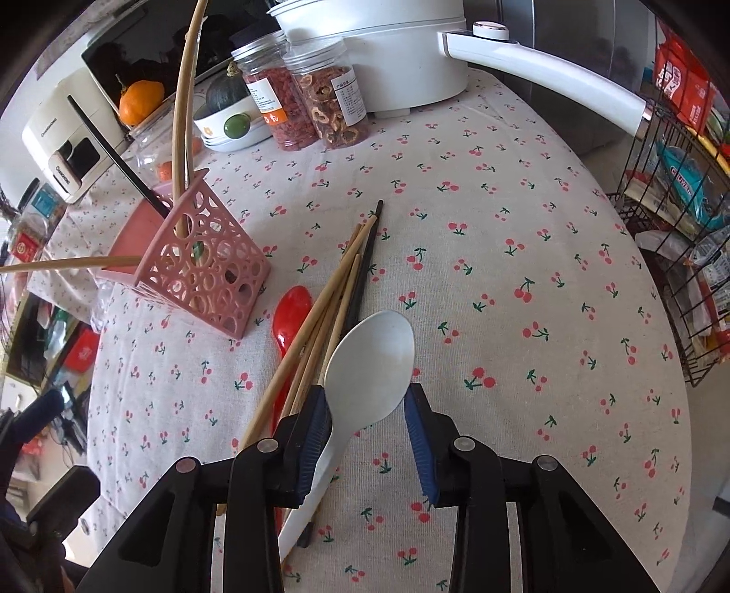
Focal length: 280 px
Report the depth value at pixel (352, 423). Answer: 117 millimeters.
So which is further, pixel (287, 371) or pixel (511, 440)? Answer: Pixel (287, 371).
Range to pixel (221, 309)? Answer: 167 millimeters.
What's the depth to pixel (247, 384)? Answer: 174 millimeters.
Estimate the camera's range to pixel (545, 209). Answer: 178 millimeters.
I'd like the distance from the camera to pixel (565, 209). Answer: 173 millimeters.
